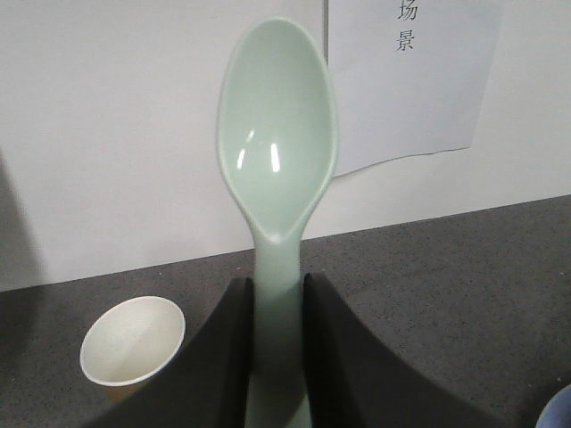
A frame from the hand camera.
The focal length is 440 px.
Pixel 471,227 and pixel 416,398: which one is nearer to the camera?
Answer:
Pixel 416,398
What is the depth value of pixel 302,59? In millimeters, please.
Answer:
~135 millimeters
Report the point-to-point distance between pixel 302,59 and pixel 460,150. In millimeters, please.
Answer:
~524 millimeters
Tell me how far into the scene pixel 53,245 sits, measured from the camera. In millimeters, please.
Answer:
~604 millimeters
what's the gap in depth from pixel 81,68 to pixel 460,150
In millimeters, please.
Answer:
~121 millimeters
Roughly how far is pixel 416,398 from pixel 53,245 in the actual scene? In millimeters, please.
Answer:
~628 millimeters
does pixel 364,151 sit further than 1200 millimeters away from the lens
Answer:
No
